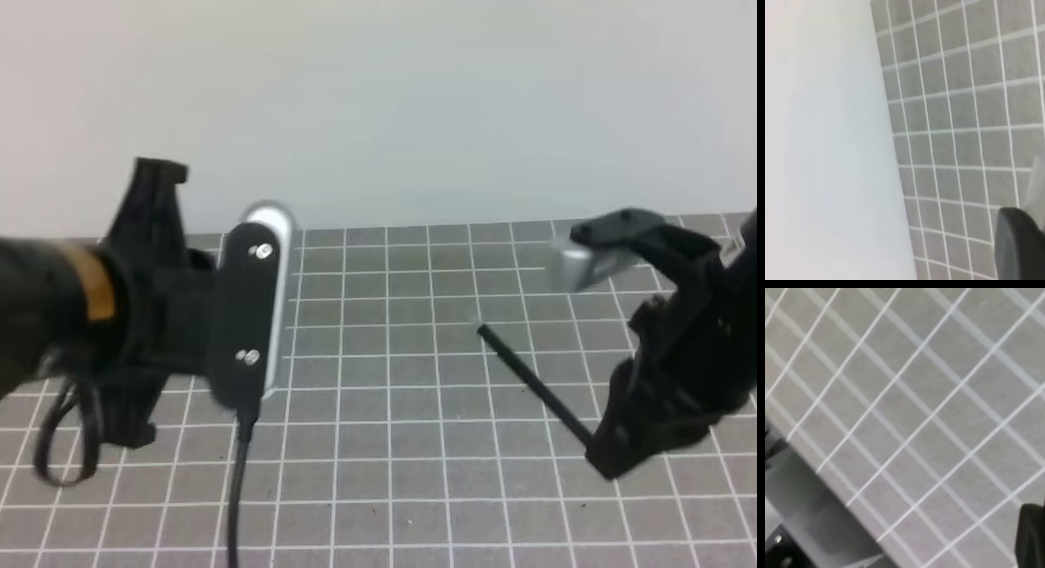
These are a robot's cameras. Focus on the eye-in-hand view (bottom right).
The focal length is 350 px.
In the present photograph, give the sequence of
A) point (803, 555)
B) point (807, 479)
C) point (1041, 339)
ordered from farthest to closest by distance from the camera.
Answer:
point (807, 479), point (803, 555), point (1041, 339)

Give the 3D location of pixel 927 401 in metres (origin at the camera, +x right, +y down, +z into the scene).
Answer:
(0.020, -0.023, 0.313)

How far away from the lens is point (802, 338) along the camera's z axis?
352 millimetres

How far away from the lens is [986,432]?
29.8cm

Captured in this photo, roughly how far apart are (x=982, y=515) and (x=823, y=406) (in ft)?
0.606

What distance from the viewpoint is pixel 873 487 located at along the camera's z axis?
1.150ft

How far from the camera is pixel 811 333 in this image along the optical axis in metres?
0.347

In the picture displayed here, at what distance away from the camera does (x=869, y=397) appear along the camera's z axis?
334mm

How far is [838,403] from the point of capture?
0.348 meters

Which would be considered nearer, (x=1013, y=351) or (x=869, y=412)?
(x=1013, y=351)

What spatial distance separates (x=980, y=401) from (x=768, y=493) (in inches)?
14.78

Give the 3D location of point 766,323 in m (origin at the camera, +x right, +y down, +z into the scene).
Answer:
(-0.139, -0.104, 0.365)

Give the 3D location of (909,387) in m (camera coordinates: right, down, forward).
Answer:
(0.004, -0.036, 0.317)

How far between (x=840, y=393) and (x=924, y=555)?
0.178 meters

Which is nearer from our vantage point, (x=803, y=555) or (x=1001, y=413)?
(x=1001, y=413)

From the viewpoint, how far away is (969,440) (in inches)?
12.03

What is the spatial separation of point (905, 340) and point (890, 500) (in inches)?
5.98

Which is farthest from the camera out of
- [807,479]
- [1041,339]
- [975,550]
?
[807,479]

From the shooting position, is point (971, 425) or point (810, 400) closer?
point (971, 425)

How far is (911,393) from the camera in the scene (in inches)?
12.49

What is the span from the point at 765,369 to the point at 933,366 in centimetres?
18.4

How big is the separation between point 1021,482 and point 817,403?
0.678 feet

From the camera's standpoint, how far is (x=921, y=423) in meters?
0.319
